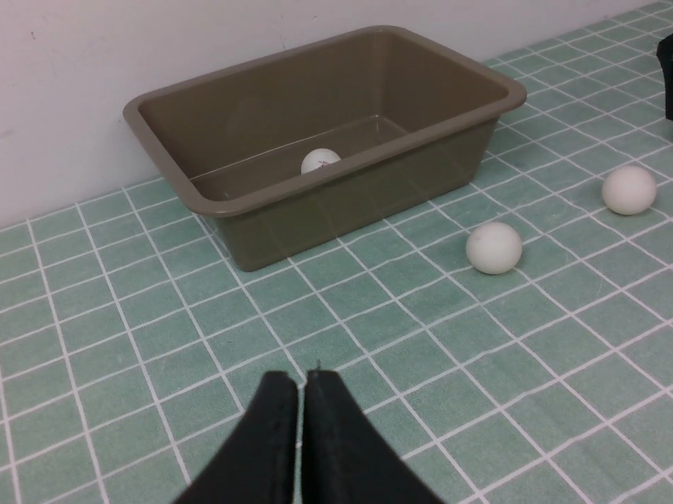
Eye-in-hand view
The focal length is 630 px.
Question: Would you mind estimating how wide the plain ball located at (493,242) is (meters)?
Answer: About 0.040 m.

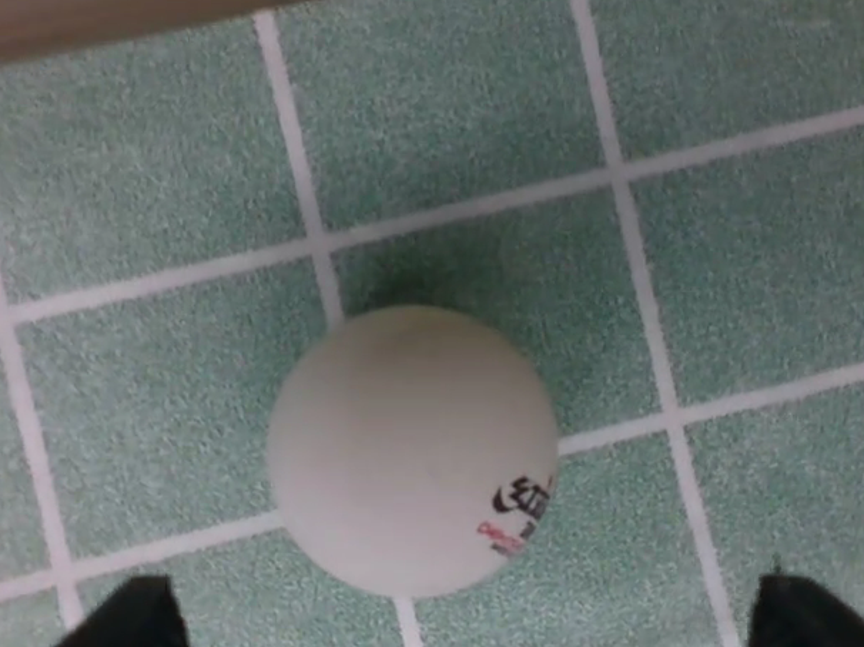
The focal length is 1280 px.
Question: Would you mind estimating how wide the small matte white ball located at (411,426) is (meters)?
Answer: About 0.038 m.

